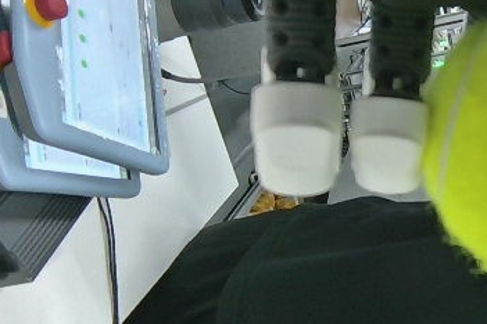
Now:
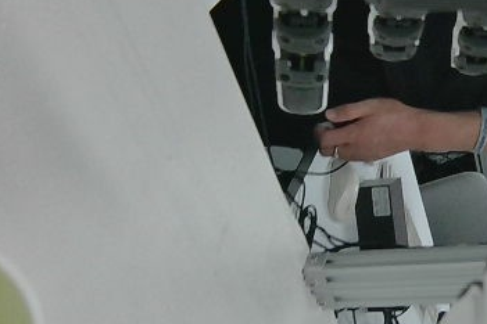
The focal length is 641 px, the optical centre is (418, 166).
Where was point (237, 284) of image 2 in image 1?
out of view
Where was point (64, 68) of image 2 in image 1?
out of view
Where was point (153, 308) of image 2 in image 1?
out of view
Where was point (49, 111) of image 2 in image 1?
out of view
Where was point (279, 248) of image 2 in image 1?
out of view
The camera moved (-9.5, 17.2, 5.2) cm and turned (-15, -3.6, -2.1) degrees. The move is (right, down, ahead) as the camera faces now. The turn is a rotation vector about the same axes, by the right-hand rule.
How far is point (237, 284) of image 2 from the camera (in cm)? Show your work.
Same point in image 1: out of view, so can't triangulate
Estimated depth ≈ 60.2 cm
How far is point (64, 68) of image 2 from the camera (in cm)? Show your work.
Same point in image 1: out of view, so can't triangulate
Estimated depth ≈ 42.1 cm
